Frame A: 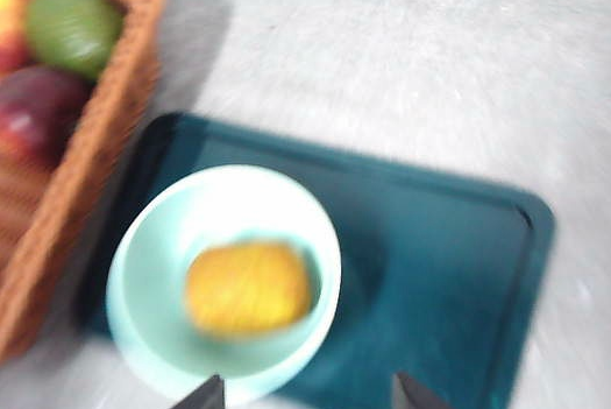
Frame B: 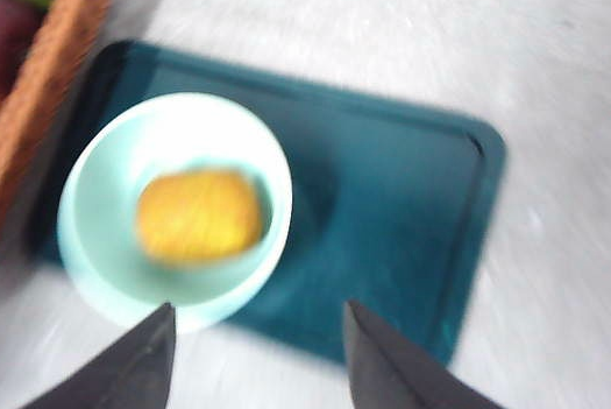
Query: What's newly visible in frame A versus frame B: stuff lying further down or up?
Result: up
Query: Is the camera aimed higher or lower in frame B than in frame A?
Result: lower
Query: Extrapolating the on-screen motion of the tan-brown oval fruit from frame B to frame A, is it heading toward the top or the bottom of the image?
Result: the bottom
